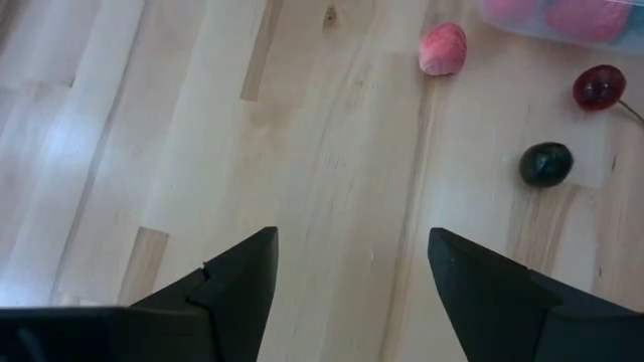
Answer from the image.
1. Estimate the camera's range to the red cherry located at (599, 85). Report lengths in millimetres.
approximately 168 mm
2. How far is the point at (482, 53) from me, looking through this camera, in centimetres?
approximately 20.0 cm
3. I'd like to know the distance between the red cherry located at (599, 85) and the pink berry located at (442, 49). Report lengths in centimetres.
approximately 8.2 cm
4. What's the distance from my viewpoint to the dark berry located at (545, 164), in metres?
approximately 0.167 m
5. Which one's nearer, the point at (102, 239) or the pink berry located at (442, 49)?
the pink berry located at (442, 49)
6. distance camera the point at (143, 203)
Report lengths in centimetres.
approximately 21.4 cm
